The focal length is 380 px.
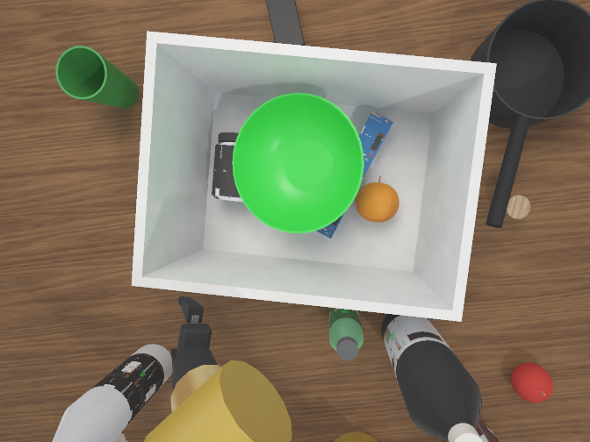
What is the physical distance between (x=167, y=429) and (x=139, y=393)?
1.082 ft

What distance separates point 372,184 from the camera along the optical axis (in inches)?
23.43

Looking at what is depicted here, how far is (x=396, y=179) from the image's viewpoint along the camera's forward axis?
0.64 m

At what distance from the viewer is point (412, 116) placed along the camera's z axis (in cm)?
62.9

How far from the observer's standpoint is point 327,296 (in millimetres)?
449

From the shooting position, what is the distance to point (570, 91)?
1.887 feet

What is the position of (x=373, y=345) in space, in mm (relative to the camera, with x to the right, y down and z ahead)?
(143, 226, 671)

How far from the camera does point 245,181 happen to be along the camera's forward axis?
0.57m

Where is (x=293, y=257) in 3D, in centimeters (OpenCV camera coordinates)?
(-0.1, 6.5, 66.9)

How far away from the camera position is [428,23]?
2.026ft

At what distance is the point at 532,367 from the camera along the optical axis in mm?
609

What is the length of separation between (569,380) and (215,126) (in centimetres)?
77.3

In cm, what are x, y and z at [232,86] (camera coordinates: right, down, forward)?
(-9.9, -21.4, 60.4)

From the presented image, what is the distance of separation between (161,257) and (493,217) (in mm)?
464

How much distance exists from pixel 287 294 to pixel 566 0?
1.851 ft

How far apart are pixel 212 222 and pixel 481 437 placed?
0.57 meters

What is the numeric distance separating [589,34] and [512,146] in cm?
20.4

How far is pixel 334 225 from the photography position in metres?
0.61
